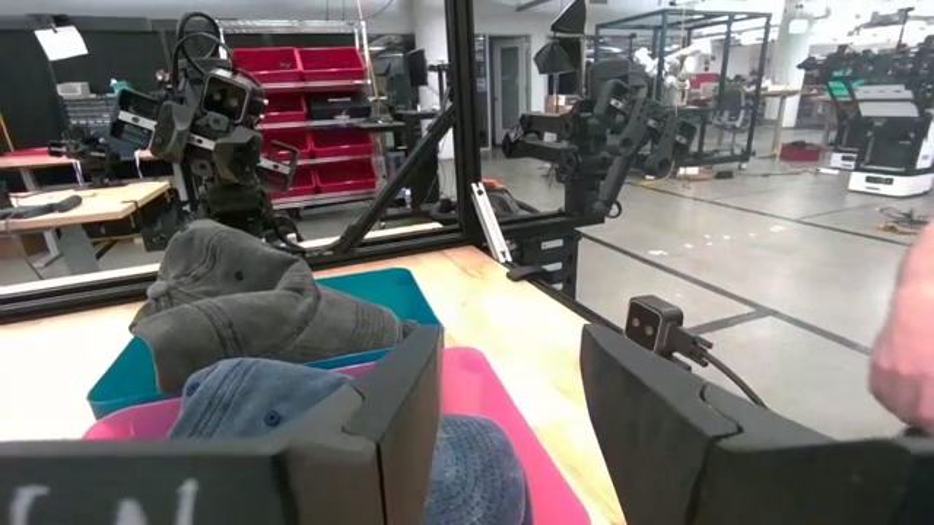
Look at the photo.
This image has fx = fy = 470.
TCP to the grey hat at column 238, row 305 along tool axis	214 mm
sideways move to the grey hat at column 238, row 305	left 180 mm
